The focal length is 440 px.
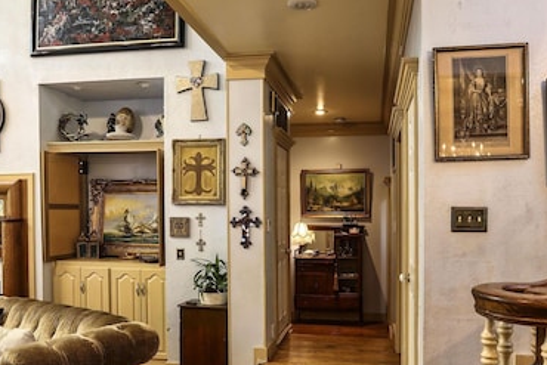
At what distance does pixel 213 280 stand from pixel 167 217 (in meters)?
0.76

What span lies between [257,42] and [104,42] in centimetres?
199

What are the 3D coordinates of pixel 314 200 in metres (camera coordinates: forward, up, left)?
(6.17, -0.26, -0.58)

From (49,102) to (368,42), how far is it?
11.4ft

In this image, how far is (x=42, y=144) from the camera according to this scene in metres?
4.81

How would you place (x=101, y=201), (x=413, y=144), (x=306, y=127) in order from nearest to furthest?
1. (x=413, y=144)
2. (x=101, y=201)
3. (x=306, y=127)

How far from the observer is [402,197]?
119 inches

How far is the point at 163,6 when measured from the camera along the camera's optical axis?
4.60 metres

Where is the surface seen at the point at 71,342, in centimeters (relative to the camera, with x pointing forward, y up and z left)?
(274, -101, 126)

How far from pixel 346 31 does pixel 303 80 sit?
127 cm

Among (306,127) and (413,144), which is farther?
(306,127)

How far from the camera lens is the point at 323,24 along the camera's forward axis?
3.16m

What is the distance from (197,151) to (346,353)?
2361 mm

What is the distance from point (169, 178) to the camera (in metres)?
4.25

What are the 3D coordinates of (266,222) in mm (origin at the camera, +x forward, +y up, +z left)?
(3931, -367, 53)

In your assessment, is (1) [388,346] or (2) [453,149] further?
(1) [388,346]

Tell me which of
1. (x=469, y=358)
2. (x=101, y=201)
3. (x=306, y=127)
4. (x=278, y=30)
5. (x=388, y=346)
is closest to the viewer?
(x=469, y=358)

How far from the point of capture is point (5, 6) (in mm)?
5038

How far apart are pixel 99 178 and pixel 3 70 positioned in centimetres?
146

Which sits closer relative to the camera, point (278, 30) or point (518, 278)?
point (518, 278)

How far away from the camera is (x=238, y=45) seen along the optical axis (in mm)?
3621

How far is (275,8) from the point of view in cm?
294

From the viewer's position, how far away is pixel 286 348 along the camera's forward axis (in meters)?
4.16
